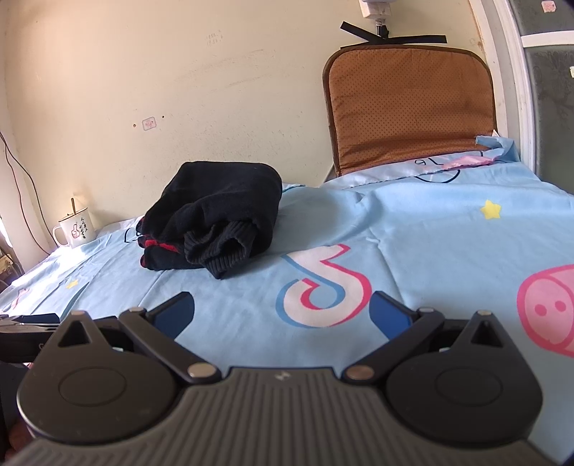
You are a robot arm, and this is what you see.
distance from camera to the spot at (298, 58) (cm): 43.2
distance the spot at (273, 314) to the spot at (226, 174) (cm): 16.6
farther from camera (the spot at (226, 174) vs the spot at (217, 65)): spot at (217, 65)
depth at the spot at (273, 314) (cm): 18.4
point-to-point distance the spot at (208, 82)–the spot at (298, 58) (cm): 18.4
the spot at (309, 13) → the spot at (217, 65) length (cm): 21.4
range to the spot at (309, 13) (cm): 38.9
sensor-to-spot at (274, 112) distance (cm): 47.8
